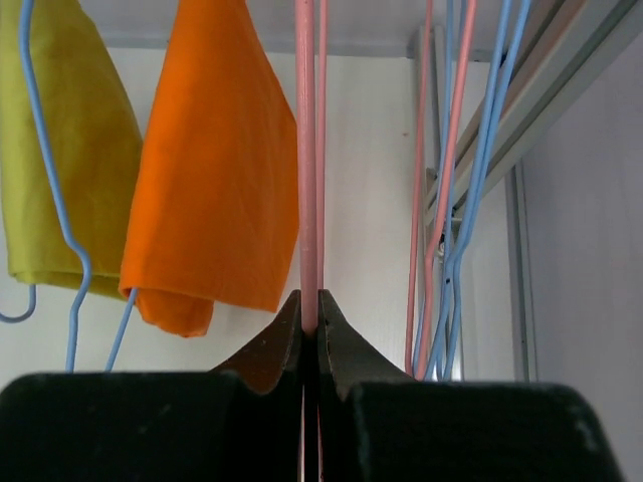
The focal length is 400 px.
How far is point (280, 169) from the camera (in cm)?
43.6
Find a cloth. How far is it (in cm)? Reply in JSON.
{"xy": [215, 223], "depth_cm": 29.5}
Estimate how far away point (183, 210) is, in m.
0.266
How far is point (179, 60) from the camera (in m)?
0.284
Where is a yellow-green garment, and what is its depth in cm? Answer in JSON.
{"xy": [94, 136], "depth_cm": 32.8}
